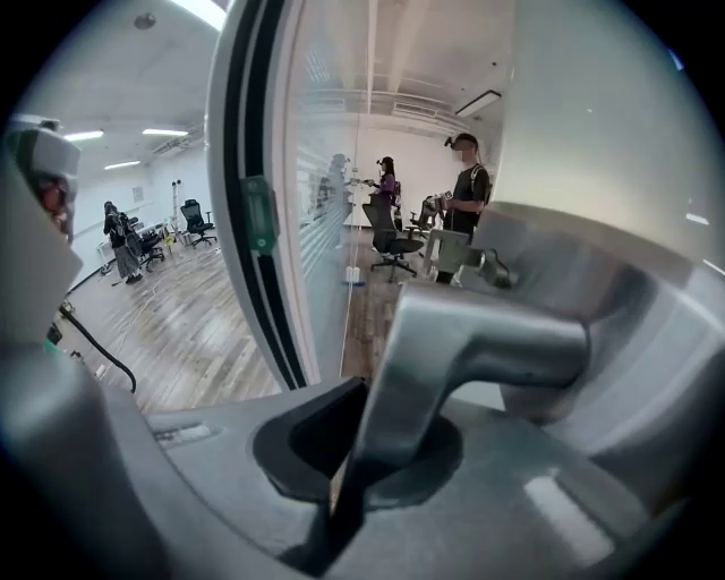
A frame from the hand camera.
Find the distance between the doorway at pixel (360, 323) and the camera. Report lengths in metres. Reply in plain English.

Looks like 1.52 metres.

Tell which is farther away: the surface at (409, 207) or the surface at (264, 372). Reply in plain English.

The surface at (409, 207) is deeper.

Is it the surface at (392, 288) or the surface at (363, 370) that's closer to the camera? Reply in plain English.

That's the surface at (363, 370).

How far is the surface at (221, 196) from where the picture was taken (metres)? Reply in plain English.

0.13 metres.

